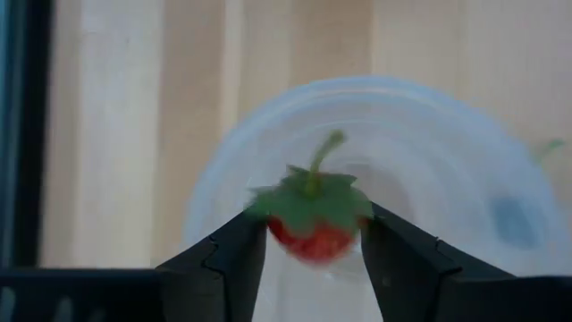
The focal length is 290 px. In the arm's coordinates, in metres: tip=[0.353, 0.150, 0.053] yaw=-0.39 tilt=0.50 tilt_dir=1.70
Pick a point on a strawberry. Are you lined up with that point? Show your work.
Strawberry: pixel (311, 226)
Where the gripper would land: (315, 214)
Error right in the image ≈ 0.002 m
Error up in the image ≈ -0.002 m
Image right, in the arm's axes = (cos(yaw), sin(yaw)) = (cos(-0.39), sin(-0.39)) = (0.925, -0.380)
Image up, in the arm's axes = (-sin(yaw), cos(yaw)) = (0.380, 0.925)
Move = error right * image right + error up * image up = 0.002 * (0.925, -0.380) + (-0.002) * (0.380, 0.925) = (0.001, -0.003) m
Goal = tip + move = (0.353, 0.150) + (0.001, -0.003) = (0.354, 0.147) m
Distance to move = sqrt(0.001^2 + (-0.003)^2) = 0.003 m
Lined up (within 0.02 m)? 0.003 < 0.02, so yes
